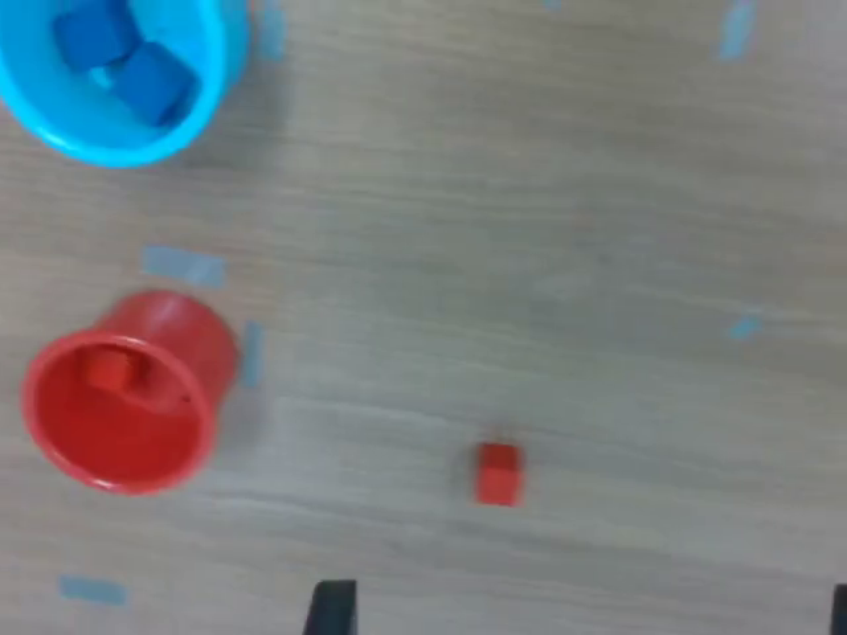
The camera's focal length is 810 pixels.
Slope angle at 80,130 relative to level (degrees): 88
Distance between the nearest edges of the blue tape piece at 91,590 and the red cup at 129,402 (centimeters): 15
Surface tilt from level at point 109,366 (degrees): 16
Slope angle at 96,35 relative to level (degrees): 10
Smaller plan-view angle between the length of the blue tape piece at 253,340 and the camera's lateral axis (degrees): 81
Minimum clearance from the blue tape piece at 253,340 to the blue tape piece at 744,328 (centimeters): 26
